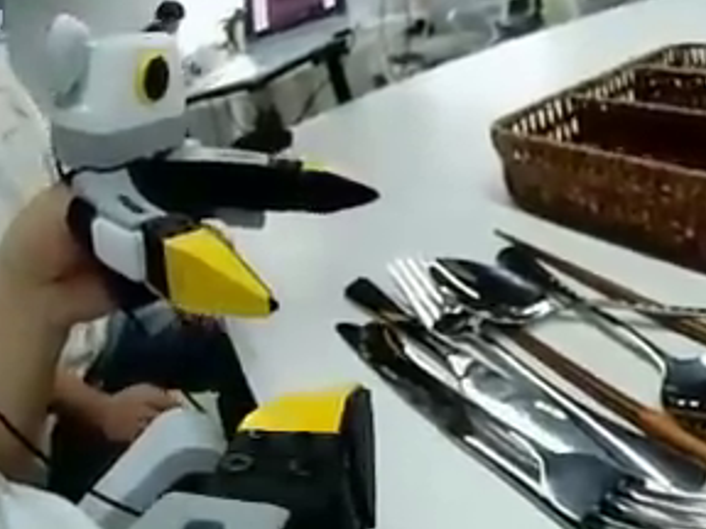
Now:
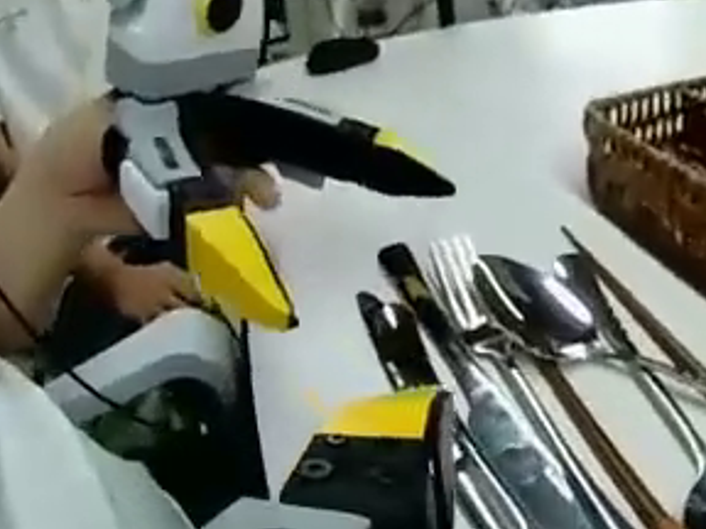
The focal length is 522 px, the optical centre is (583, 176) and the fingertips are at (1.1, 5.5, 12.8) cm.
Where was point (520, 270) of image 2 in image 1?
[469, 265]
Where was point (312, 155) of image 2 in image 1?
[251, 196]
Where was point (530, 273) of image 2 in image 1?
[478, 266]
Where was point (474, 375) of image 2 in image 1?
[454, 354]
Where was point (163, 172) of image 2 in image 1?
[132, 217]
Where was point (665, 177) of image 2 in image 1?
[569, 163]
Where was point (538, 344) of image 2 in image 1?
[500, 313]
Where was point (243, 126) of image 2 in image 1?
[186, 183]
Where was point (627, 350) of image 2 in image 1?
[574, 301]
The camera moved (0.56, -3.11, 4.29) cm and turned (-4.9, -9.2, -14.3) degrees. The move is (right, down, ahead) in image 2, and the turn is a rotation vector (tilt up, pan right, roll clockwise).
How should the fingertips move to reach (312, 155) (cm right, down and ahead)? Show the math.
Same point in image 1: (251, 196)
Lens distortion: too large to triangulate
Depth ≈ 23.7 cm
Right of the camera ≈ -13.6 cm
Down from the camera ≈ -1.1 cm
From the fingertips = (right, down, depth) - fingertips = (-13.6, -1.1, 23.7) - (1.1, 5.5, 12.8) = (-14.7, -6.6, 10.9) cm
Would the fingertips close on that exact spot? no
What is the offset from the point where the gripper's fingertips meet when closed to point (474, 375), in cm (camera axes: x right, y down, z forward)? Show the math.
Same point in image 1: (454, 354)
Lens distortion: large, but it has little effect on this depth
Corrected for the turn = (454, 354) rotated by (4.9, 9.2, 14.3) degrees = (509, 276)
Shift in y = 276 - 375 = -99 px
Pixels from centre = 276 - 176 = 100 px
Depth = (focal length × move down - pixels from centre × move ahead) / shift = (522 × (-3.11) - 100 × 4.29) / (-99) = (-1623.42 - 429) / (-99) = -2052.42 / (-99) = 20.7 cm
Right of the camera ≈ -4.6 cm
Down from the camera ≈ 8.5 cm
From the fingertips = (right, down, depth) - fingertips = (-4.6, 8.5, 20.7) - (1.1, 5.5, 12.8) = (-5.7, 3.0, 7.9) cm
Would the fingertips close on that exact spot? no
